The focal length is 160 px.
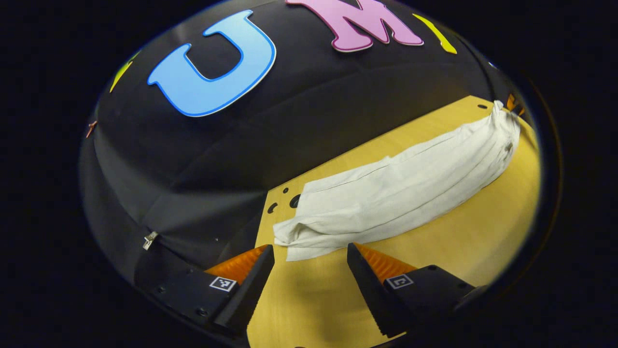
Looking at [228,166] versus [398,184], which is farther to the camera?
[228,166]

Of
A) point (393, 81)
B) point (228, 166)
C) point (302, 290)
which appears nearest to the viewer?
point (302, 290)

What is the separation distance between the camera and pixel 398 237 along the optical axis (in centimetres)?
21.1

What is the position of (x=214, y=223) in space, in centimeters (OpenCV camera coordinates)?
(-36.6, 20.1, 49.5)

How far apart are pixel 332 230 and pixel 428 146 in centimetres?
32.8

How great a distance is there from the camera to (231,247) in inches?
20.63

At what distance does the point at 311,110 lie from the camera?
0.337m

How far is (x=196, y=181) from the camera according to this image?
0.425 metres

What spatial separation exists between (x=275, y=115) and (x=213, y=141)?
18.6 cm

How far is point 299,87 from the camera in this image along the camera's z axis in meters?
0.286

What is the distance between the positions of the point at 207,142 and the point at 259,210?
13.75 inches

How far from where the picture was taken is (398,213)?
0.244 meters

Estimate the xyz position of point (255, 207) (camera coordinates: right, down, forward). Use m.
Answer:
(-0.205, 0.132, 0.563)

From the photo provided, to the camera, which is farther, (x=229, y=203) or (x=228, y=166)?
(x=229, y=203)

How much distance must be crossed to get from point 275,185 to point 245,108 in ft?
1.023

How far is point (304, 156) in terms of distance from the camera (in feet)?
1.487

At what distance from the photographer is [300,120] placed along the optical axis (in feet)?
1.158

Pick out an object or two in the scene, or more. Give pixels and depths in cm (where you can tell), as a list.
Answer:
- desk [483, 241]
- white trousers [400, 193]: 27.1 cm
